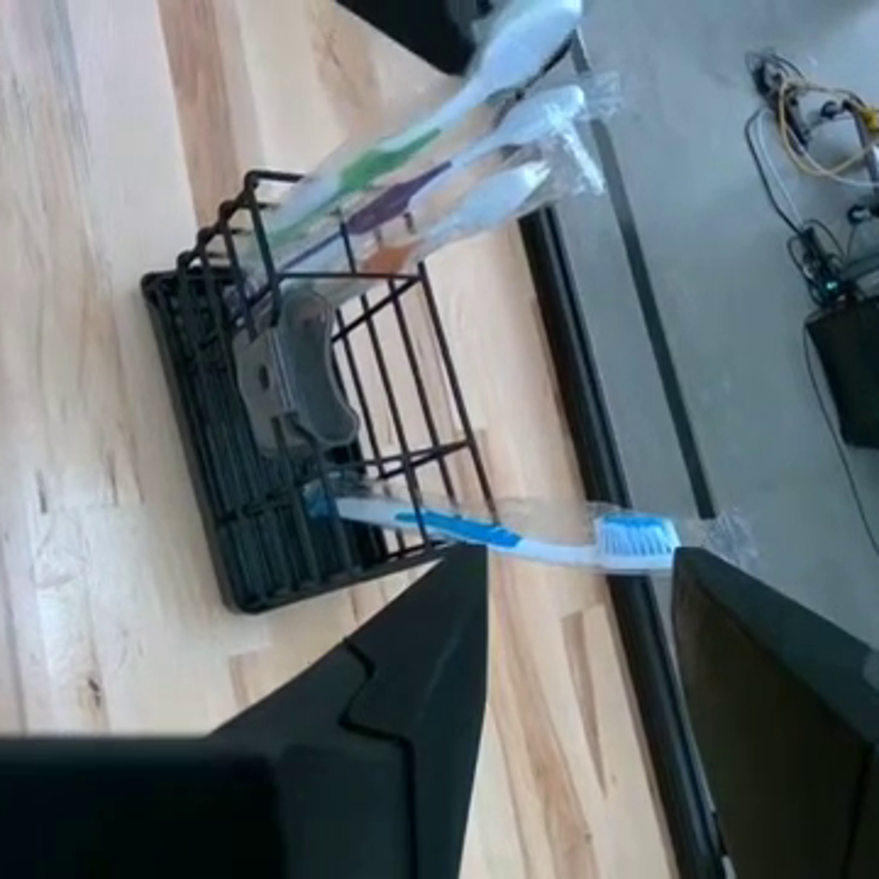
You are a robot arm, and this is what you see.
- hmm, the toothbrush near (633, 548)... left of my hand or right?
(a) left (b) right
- b
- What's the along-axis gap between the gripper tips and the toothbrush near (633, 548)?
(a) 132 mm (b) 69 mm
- a
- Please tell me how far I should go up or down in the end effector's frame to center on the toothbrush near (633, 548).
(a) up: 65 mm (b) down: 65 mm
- b
